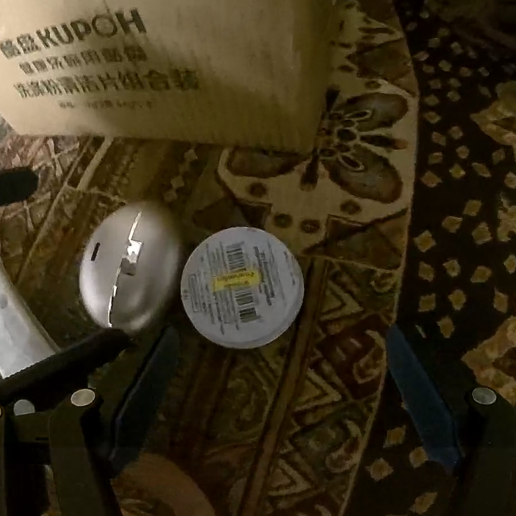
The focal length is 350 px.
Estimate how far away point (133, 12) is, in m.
0.105
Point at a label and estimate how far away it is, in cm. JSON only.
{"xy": [242, 284], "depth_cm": 13.6}
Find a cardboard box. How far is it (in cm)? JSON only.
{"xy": [166, 1], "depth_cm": 10.0}
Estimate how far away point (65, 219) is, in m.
0.180
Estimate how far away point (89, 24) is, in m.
0.111
